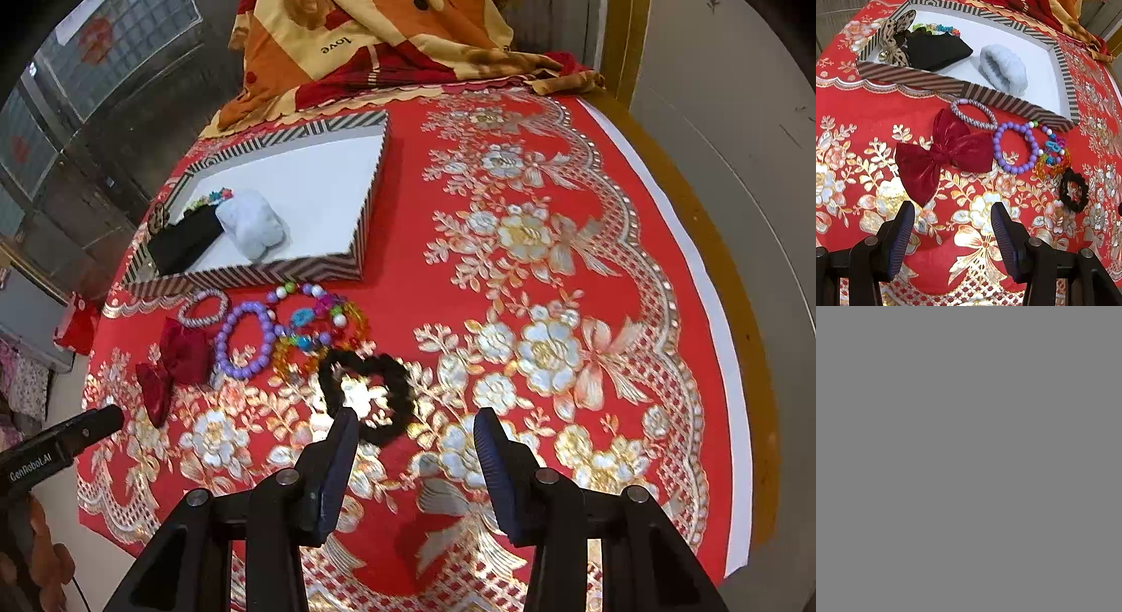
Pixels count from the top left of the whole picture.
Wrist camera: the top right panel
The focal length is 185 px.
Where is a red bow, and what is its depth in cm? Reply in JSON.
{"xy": [945, 152], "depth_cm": 18.9}
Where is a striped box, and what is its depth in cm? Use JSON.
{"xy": [909, 73], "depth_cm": 20.1}
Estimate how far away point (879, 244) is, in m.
0.075
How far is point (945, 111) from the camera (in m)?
0.197
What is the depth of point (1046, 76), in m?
0.288
